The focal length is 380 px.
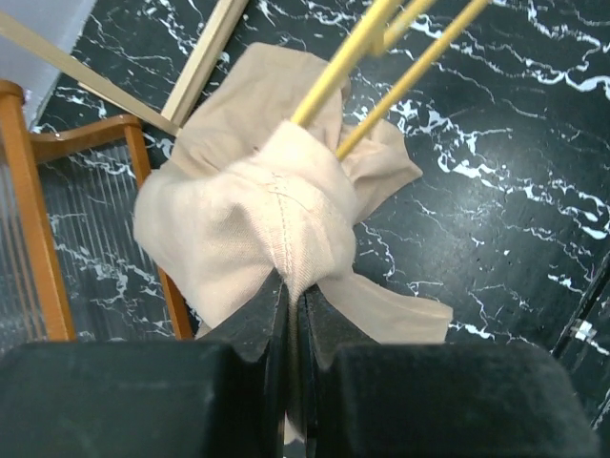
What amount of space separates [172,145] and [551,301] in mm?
489

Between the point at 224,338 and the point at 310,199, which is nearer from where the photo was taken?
the point at 224,338

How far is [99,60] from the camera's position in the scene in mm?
485

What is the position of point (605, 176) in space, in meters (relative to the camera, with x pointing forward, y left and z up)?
(0.417, -0.348, 0.063)

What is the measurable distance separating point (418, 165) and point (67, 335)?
1.304 feet

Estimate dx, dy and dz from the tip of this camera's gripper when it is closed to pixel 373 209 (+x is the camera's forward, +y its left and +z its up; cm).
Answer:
(29.2, -9.0, 4.5)

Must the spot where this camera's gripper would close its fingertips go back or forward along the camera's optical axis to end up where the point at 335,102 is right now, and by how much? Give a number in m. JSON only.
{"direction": "forward", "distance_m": 0.265}

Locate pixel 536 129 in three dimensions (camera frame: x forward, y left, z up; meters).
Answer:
(0.425, -0.274, 0.118)

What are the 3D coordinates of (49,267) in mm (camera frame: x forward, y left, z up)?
(317, 214, -31)

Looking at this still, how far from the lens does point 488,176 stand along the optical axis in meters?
0.431

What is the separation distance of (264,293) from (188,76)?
0.388 metres

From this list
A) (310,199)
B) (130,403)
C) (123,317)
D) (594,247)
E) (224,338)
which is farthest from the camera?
(123,317)

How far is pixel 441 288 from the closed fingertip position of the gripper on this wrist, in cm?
33.7

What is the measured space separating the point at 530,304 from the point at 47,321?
1.622 feet

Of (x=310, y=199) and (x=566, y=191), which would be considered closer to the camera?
(x=310, y=199)

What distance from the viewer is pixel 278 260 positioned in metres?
0.124

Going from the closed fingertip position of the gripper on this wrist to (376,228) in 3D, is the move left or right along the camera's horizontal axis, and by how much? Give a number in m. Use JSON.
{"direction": "right", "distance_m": 0.095}

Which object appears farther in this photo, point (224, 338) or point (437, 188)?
point (437, 188)

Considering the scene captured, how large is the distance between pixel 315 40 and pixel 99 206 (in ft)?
1.131

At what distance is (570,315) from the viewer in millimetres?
421

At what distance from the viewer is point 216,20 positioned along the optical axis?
1.392ft

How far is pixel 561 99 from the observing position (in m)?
0.422

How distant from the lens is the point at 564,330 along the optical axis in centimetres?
42.2

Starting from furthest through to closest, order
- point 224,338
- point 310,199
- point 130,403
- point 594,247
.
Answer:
point 594,247 → point 310,199 → point 224,338 → point 130,403

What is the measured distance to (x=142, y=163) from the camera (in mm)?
452

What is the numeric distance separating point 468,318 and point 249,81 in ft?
1.244

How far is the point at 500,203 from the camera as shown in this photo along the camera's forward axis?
1.408 feet
